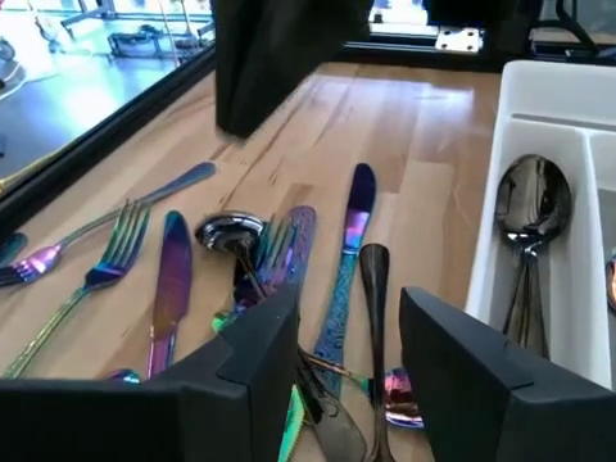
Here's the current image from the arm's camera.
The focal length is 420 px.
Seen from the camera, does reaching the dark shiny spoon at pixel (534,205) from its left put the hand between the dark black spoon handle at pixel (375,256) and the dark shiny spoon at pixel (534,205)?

yes

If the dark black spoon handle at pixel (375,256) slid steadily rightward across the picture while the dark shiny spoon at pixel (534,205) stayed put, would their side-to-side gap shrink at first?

yes

